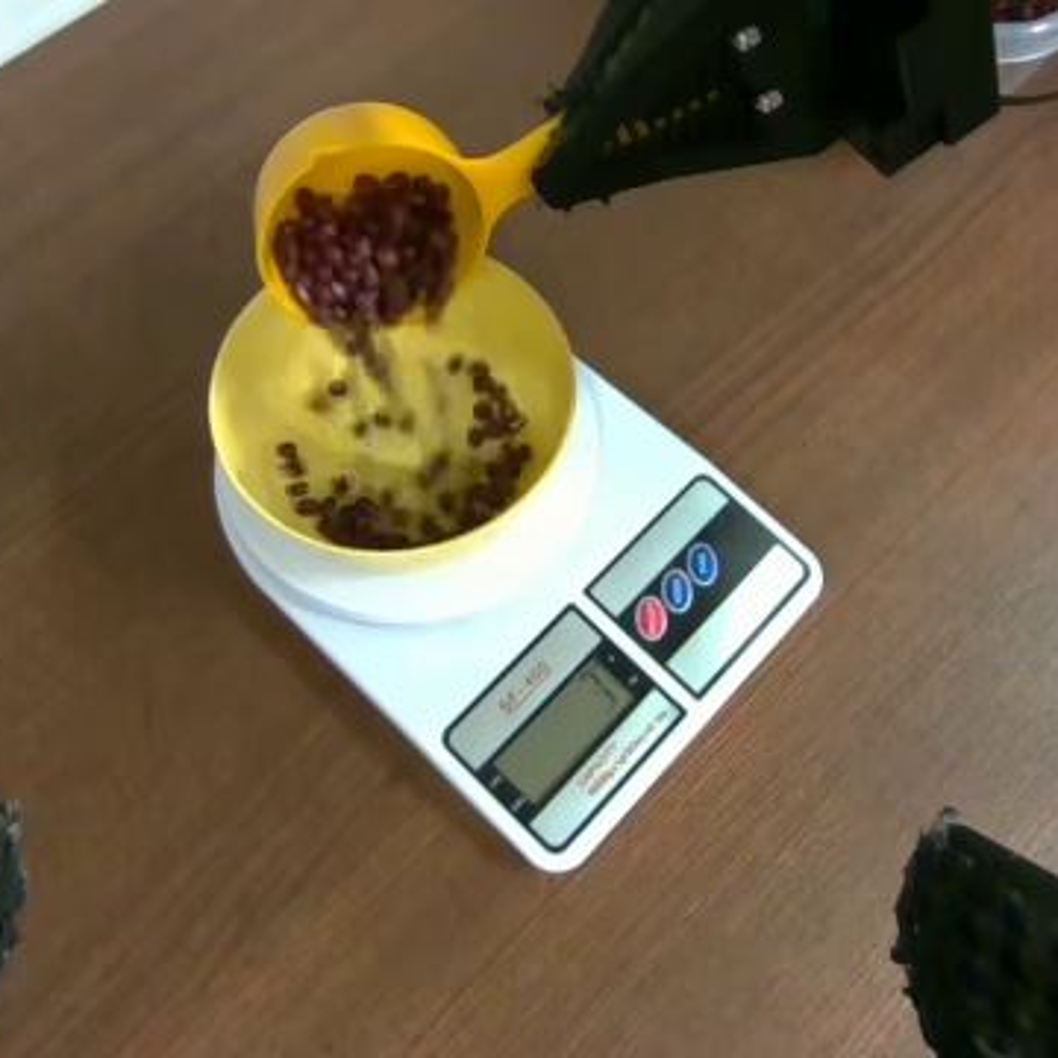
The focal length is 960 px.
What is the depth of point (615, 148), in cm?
25.8
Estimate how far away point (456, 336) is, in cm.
35.6
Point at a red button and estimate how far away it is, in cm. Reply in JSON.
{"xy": [653, 618], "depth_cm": 34.4}
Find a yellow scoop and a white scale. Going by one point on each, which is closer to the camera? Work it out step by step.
Yellow scoop: pixel (360, 136), depth ≈ 24.6 cm
White scale: pixel (553, 656), depth ≈ 33.7 cm
Comparison: 24.6 < 33.7
Closer: yellow scoop
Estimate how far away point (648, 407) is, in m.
0.402
